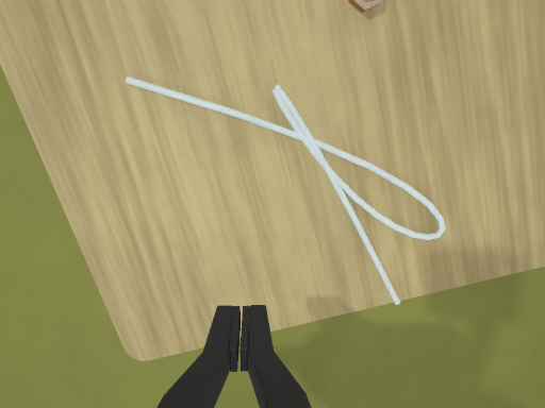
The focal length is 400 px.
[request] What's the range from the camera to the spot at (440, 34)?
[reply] The range from the camera to the spot at (440, 34) is 8.6 inches.
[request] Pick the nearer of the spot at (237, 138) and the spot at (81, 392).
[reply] Between the spot at (81, 392) and the spot at (237, 138), the nearer to the camera turns out to be the spot at (237, 138).
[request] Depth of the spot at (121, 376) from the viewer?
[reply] Measured from the camera, the spot at (121, 376) is 10.9 inches away.
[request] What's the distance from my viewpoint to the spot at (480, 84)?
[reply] The spot at (480, 84) sits 8.9 inches from the camera.
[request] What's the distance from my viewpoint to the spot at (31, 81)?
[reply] The z-distance from the camera to the spot at (31, 81) is 8.6 inches.
